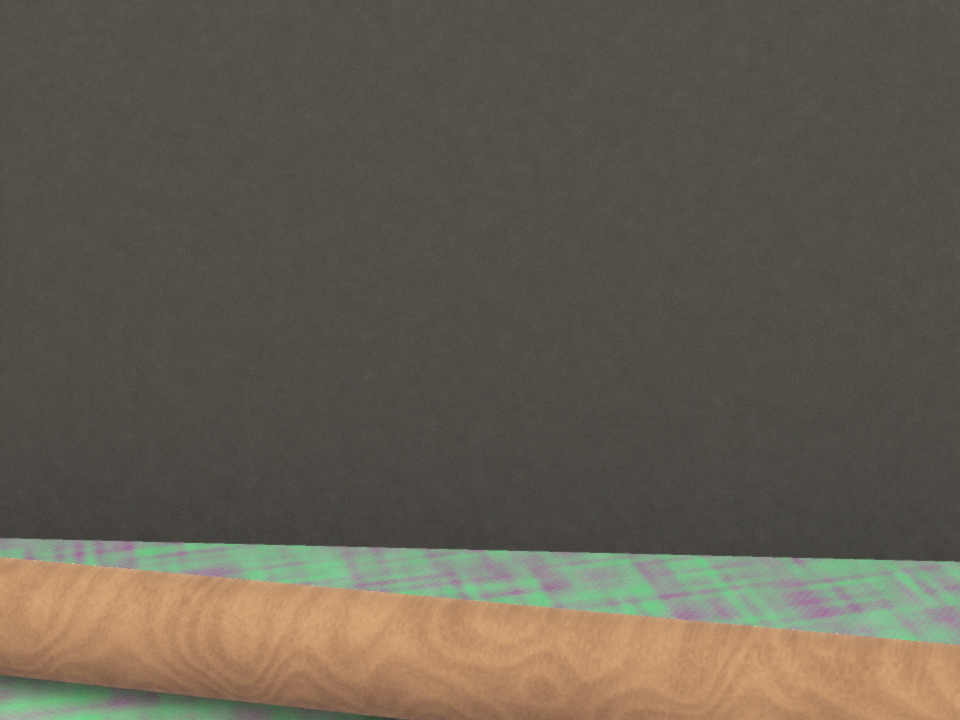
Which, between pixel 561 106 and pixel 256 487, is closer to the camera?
pixel 561 106

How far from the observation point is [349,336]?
1.512 ft

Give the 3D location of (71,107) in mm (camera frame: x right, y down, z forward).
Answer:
(-95, -59, 453)

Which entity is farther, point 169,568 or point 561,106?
point 169,568

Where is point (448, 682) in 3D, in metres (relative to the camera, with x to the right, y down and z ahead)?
(-0.006, 0.062, 0.375)

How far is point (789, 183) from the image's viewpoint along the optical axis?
17.16 inches

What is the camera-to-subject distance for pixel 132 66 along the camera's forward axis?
44.8 centimetres

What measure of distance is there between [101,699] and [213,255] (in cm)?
11.1

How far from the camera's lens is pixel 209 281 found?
46.1cm

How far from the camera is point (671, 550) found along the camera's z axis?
0.466 m

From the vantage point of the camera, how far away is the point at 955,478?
45.1 centimetres

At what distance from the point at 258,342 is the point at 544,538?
8.3 centimetres

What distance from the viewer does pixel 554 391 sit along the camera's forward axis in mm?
458

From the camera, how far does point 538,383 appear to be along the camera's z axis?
458mm

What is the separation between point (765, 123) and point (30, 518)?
0.673 feet

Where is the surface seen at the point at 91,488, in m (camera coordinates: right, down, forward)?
(-0.096, 0.032, 0.482)

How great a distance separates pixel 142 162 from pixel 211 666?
0.421 ft

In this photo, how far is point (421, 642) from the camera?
14.84 inches

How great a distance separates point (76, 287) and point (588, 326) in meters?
0.123

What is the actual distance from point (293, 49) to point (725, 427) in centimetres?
13.2
